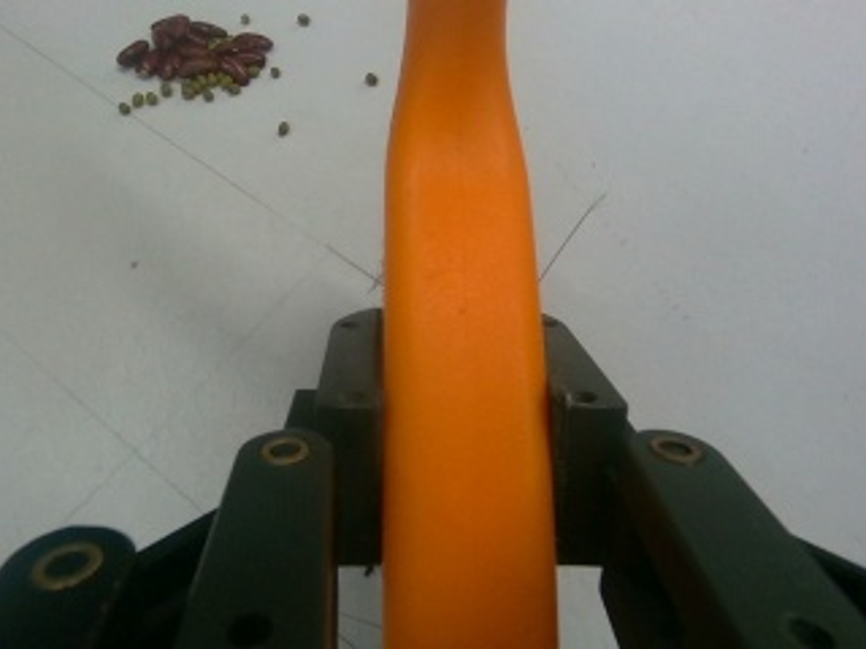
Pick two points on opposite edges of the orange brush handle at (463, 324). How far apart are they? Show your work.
Real span: about 2.3 cm
Opposite edges: (385, 324), (539, 324)
Span in the image = 539 - 385 = 154 px
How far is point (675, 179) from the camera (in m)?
0.23
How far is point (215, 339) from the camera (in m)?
0.19
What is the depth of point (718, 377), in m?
0.20
